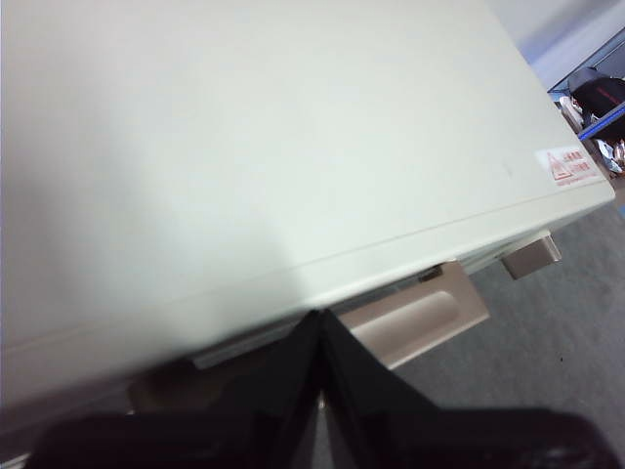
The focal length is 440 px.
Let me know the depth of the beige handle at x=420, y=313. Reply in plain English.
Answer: The camera is separated from the beige handle at x=420, y=313 by 171 millimetres.
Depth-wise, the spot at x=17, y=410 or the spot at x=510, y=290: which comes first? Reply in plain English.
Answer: Of the spot at x=17, y=410 and the spot at x=510, y=290, the lower depth value goes to the spot at x=17, y=410.
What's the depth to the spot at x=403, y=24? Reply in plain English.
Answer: The spot at x=403, y=24 is at a depth of 218 millimetres.
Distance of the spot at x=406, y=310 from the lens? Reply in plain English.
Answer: In this image, the depth of the spot at x=406, y=310 is roughly 167 millimetres.
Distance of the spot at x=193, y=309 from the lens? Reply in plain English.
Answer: From the lens, the spot at x=193, y=309 is about 114 millimetres away.
